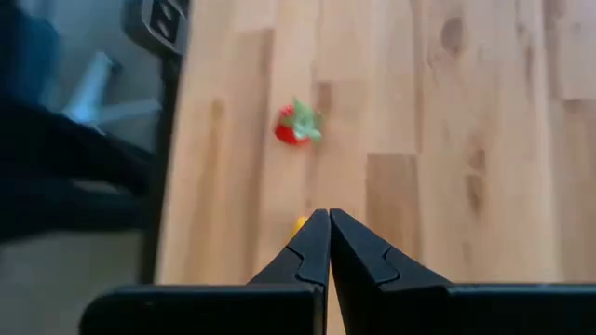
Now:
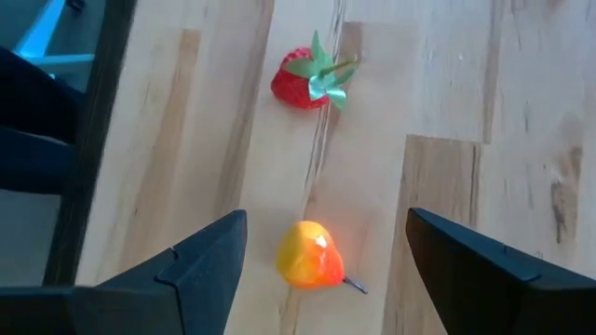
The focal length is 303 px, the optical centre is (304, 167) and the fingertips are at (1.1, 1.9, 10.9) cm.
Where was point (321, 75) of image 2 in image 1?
[303, 122]
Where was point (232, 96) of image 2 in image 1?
[249, 141]
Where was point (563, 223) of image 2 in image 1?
[478, 202]
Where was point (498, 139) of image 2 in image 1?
[427, 150]
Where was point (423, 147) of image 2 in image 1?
[378, 161]
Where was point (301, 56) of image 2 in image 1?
[288, 112]
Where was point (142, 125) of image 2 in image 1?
[192, 169]
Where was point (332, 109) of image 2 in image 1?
[314, 143]
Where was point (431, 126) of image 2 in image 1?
[382, 146]
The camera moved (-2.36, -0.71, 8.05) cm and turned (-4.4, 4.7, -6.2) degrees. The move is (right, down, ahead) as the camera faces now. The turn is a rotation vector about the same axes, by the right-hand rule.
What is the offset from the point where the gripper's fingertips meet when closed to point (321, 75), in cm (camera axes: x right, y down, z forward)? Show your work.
Same point in image 1: (303, 122)
Lens distortion: small
Without the rotation = (303, 122) rotated by (4.4, -4.7, 6.2) degrees = (284, 97)
Disparity in x = 284 - 321 = -37 px
Pixels from centre = 284 - 304 = -20 px
Depth = (focal length × move right - pixels from centre × move ahead) / disparity = (303 × (-2.36) - (-20) × 8.05) / (-37) = (-715.08 - (-161)) / (-37) = -554.08 / (-37) = 15.0 cm
Right of the camera = (x - centre x) × depth / focal length = (321 - 304) × 15.0 / 303 = 0.8 cm
Down from the camera = (y - centre y) × depth / focal length = (75 - 167) × 15.0 / 303 = -4.6 cm
Offset = (right, down, depth) - fingertips = (0.8, -4.6, 15.0) - (1.1, 1.9, 10.9) = (-0.3, -6.5, 4.1) cm
Would the fingertips close on that exact spot? no
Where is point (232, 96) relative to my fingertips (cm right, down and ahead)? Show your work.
Same point in image 1: (249, 141)
Lens distortion: small, but the parallax is too slight for a reliable depth
Depth by eye ≈ 17.8 cm
Right of the camera = (x - centre x) × depth / focal length = (232 - 304) × 17.8 / 303 = -4.2 cm
Down from the camera = (y - centre y) × depth / focal length = (96 - 167) × 17.8 / 303 = -4.2 cm
Offset = (right, down, depth) - fingertips = (-4.2, -4.2, 17.8) - (1.1, 1.9, 10.9) = (-5.3, -6.1, 6.9) cm
Would the fingertips close on that exact spot? no
